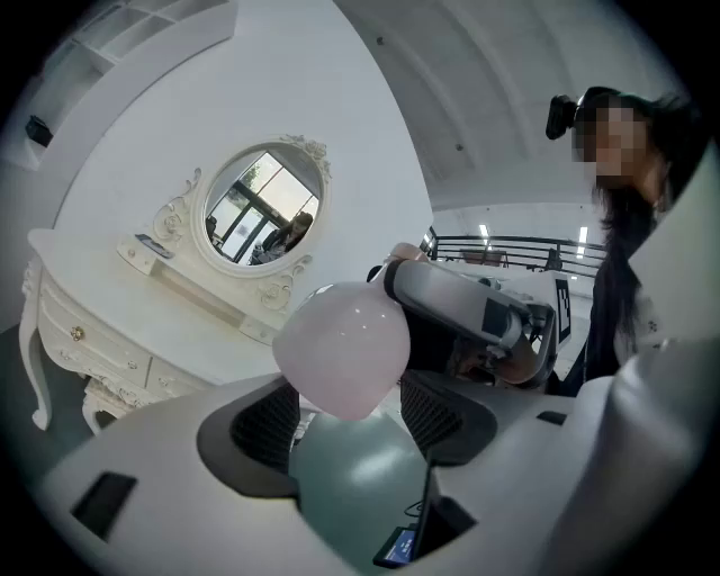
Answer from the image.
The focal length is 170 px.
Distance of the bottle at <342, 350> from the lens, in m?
0.07 m.
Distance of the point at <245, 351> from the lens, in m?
0.48 m.
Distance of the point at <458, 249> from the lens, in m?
3.34 m.
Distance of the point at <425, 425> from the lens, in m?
0.07 m.
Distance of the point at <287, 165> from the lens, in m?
0.64 m.
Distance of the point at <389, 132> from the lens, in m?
0.86 m.
